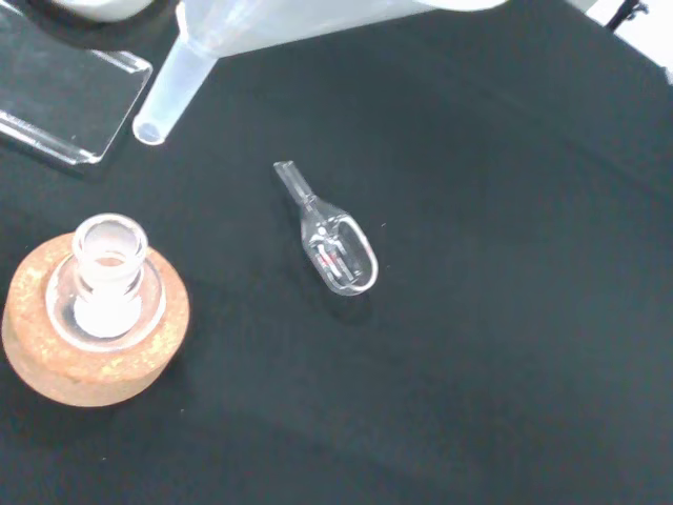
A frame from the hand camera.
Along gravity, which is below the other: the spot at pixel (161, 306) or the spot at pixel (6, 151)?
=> The spot at pixel (6, 151) is lower.
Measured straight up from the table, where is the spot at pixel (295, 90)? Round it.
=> It's 0 centimeters up.
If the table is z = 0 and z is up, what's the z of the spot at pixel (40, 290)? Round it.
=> Its height is 3 centimeters.
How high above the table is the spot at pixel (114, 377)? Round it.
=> Its height is 3 centimeters.
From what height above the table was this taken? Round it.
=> It's 31 centimeters up.
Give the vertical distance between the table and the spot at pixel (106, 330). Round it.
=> It's 3 centimeters up.
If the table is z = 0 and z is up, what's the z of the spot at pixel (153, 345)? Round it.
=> It's 3 centimeters up.
